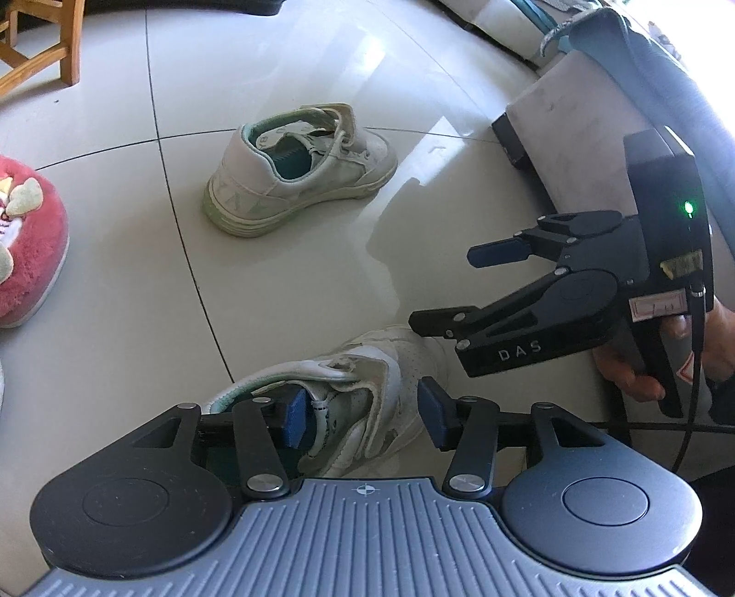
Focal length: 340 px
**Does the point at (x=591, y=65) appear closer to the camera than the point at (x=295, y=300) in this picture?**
nope

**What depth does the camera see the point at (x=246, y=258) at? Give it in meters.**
0.227

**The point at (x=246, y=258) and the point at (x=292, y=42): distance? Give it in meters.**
0.372

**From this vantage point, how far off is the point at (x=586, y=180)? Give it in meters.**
0.390

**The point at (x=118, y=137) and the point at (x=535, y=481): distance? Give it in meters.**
0.331

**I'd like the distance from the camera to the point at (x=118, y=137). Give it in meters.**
0.206

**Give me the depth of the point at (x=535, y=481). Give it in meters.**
0.058

